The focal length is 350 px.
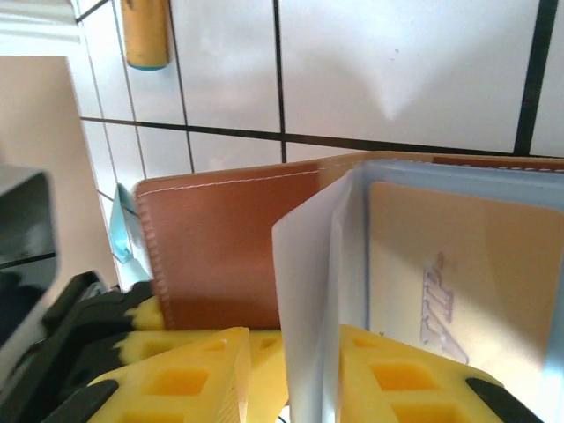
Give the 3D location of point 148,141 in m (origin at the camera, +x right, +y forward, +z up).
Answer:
(-0.115, 0.299, 0.063)

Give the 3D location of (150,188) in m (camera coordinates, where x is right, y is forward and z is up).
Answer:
(-0.040, 0.105, 0.008)

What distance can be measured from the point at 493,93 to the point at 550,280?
2.09 inches

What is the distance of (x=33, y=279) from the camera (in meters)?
0.123

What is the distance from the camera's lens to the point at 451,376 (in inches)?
2.48

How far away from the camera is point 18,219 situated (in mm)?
108

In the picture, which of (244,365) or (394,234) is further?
(394,234)

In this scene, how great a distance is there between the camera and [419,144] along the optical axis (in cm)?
11.7

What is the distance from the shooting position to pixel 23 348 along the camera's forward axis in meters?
0.129

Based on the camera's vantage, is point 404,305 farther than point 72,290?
No

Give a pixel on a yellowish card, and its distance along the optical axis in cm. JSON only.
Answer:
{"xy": [441, 264], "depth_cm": 11.5}

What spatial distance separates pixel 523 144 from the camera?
9.4 cm

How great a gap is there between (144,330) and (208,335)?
2.5 cm

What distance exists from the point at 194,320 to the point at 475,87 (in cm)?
11.5

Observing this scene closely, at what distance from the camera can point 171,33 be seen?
0.220 metres

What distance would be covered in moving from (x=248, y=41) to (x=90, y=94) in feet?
1.011

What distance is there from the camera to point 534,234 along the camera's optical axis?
0.298 feet

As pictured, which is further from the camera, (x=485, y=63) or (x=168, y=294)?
(x=168, y=294)
